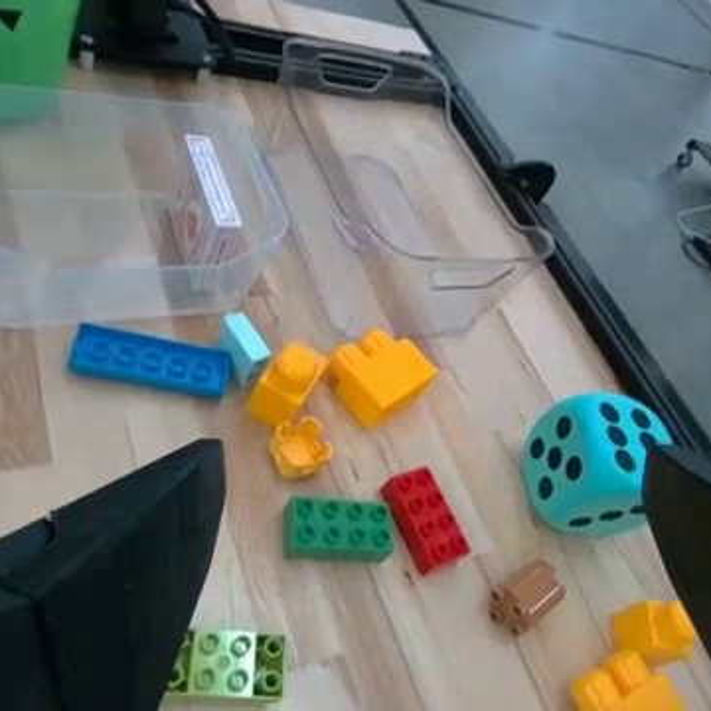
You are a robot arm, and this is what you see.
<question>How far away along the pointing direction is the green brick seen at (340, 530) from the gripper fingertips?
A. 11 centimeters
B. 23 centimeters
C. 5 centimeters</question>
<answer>B</answer>
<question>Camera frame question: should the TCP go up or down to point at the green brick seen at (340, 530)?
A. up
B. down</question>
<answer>B</answer>
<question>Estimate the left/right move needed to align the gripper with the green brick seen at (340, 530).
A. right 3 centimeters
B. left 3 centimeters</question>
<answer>B</answer>
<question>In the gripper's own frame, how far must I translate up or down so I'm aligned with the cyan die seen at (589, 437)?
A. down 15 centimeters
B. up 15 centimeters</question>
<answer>A</answer>
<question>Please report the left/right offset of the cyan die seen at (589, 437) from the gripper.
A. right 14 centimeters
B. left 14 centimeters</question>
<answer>A</answer>
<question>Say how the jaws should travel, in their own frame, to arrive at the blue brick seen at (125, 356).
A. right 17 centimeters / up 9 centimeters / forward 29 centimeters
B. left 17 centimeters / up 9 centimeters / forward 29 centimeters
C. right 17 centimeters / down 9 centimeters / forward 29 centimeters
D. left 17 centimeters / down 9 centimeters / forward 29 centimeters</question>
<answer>D</answer>
